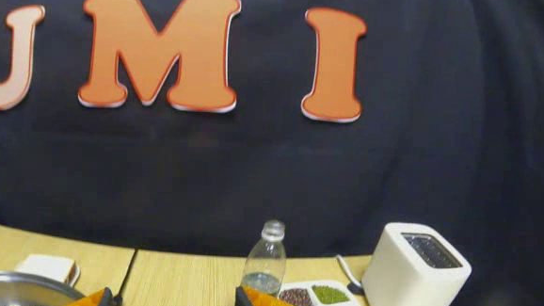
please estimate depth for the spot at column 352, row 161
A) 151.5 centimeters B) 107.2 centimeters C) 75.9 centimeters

C

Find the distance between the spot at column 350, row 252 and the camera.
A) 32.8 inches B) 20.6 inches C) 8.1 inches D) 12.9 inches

A

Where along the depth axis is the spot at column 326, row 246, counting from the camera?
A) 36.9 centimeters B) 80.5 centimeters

B

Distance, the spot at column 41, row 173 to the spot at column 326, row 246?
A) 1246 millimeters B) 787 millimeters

B

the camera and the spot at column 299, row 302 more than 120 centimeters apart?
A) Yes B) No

B

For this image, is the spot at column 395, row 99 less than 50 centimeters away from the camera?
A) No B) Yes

A

